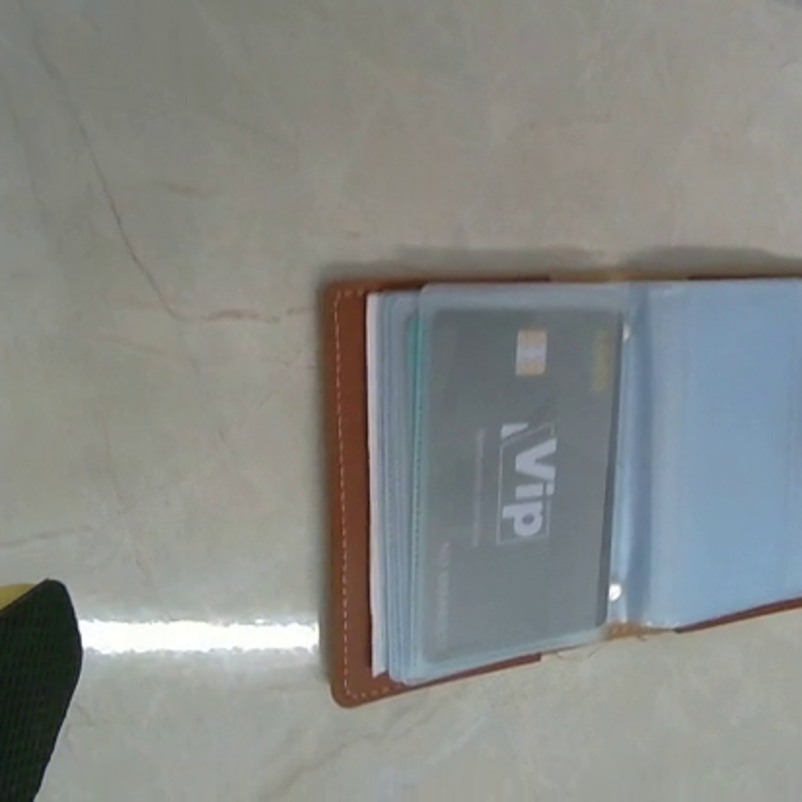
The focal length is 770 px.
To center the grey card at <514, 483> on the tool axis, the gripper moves 1.7 cm right and 4.3 cm down.
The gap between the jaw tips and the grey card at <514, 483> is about 9.8 cm.
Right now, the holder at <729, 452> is 14.6 cm from the gripper tips.
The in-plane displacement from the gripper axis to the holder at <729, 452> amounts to 8.0 cm right and 5.1 cm down.
